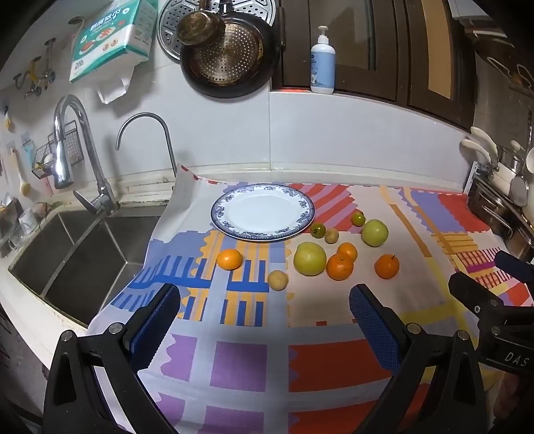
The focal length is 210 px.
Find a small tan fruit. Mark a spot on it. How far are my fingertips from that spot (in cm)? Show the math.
Where the fingertips would meet: pixel (264, 280), depth ≈ 13.1 cm
Small tan fruit: pixel (277, 279), depth ≈ 27.7 cm
Ahead = object depth − fingertip depth = 27.7 − 13.1 = 14.6 cm
Right of the fingertips ≈ 1.7 cm
Down from the fingertips ≈ 3.8 cm
Straight-line distance = √(ahead² + right² + down²) = √(14.6² + 1.7² + 3.8²) = 15.2 cm
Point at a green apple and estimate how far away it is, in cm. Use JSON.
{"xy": [375, 232], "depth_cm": 32.5}
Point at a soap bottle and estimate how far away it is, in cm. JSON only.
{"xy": [323, 54], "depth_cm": 33.4}
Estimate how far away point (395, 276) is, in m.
0.286
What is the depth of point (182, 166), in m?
0.446
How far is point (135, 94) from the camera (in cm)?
38.7
